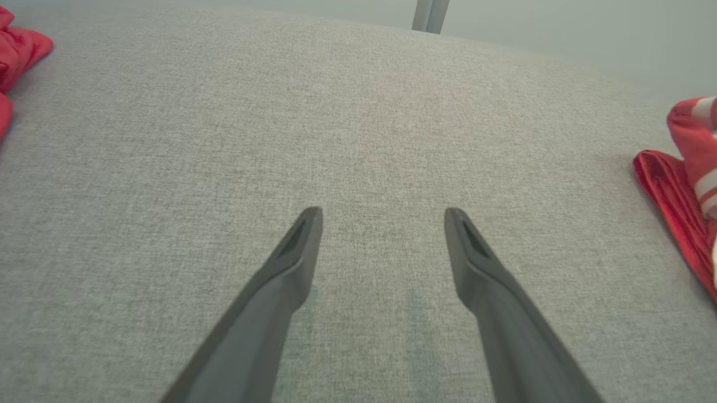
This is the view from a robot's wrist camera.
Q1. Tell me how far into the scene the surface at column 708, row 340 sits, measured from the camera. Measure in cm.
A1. 13.4 cm.

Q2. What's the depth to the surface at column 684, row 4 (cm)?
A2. 50.8 cm.

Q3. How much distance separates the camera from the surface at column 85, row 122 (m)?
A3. 0.171 m.

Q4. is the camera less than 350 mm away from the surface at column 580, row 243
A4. Yes.

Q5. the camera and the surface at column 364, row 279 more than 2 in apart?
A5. Yes.

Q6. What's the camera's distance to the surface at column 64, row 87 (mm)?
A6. 189 mm.

